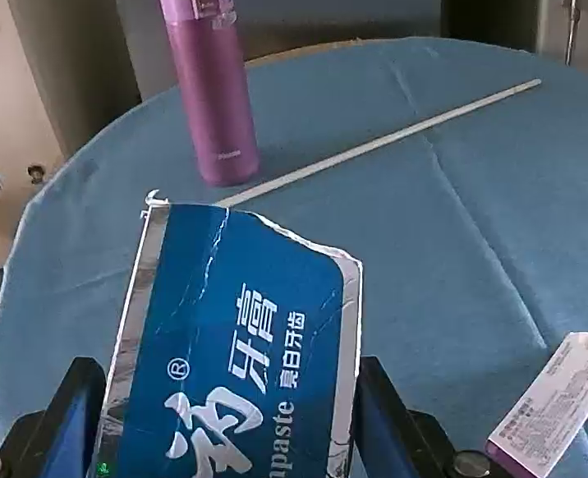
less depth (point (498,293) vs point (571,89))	point (498,293)
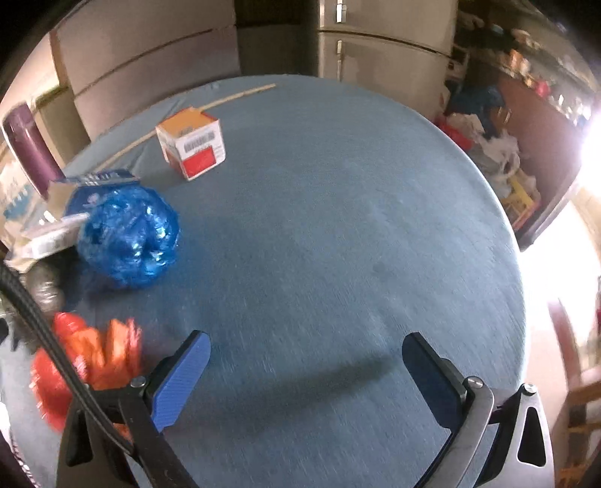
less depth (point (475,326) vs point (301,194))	point (475,326)
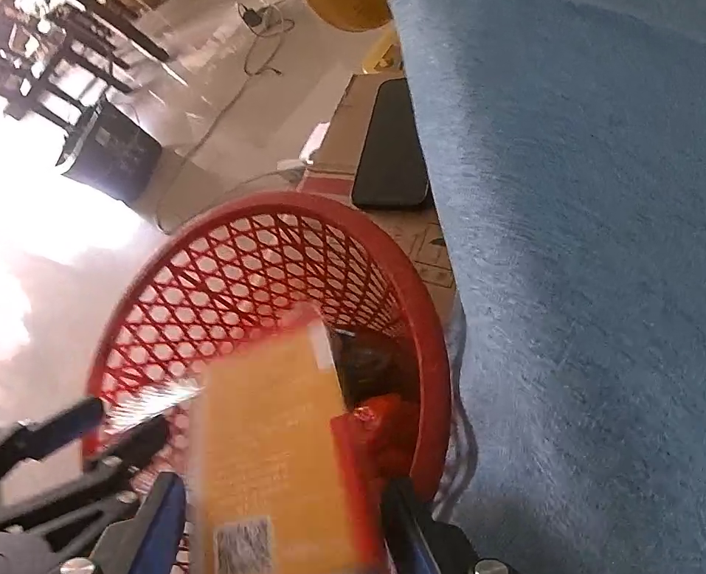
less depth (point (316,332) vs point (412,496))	point (412,496)
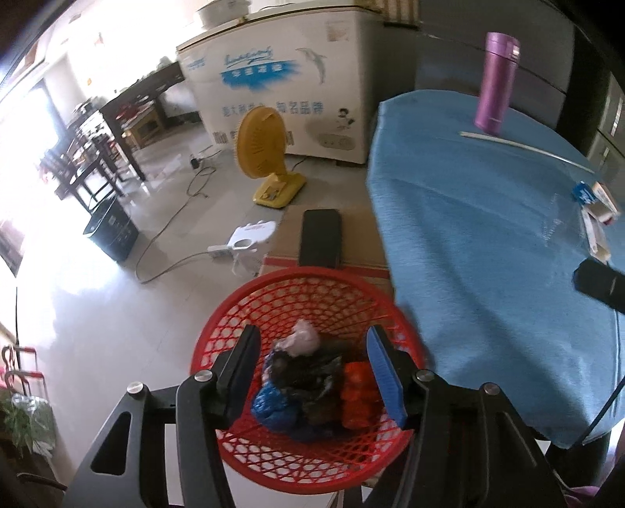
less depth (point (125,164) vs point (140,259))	point (140,259)
